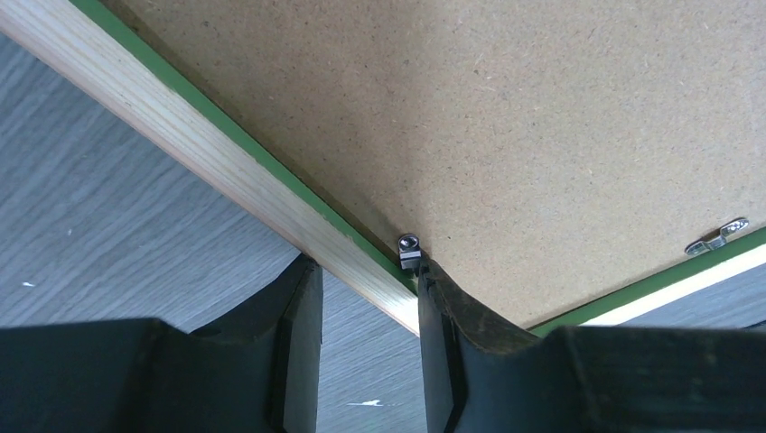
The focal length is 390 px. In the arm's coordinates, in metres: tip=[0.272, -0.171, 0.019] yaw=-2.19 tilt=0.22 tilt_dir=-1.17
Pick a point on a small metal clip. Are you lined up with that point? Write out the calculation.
Small metal clip: pixel (711, 243)
Spot straight below the gripper: (374, 265)
Error right in the image ≈ 0.153 m
Error up in the image ≈ -0.011 m (measured in the arm's xy plane; from this camera angle, the point appears above the landing spot)
Image right, in the arm's axes = (cos(yaw), sin(yaw)) = (cos(-2.19), sin(-2.19)) = (-0.580, -0.814)
Image up, in the arm's axes = (-sin(yaw), cos(yaw)) = (0.814, -0.580)
Move = error right × image right + error up × image up = 0.153 × (-0.580, -0.814) + (-0.011) × (0.814, -0.580) = (-0.098, -0.118) m
Target = tip + move = (0.272, -0.171) + (-0.098, -0.118) = (0.174, -0.289) m
Distance to move = √((-0.098)² + (-0.118)²) = 0.153 m
Lined up (within 0.02 m)? 0.153 ≥ 0.02, so no
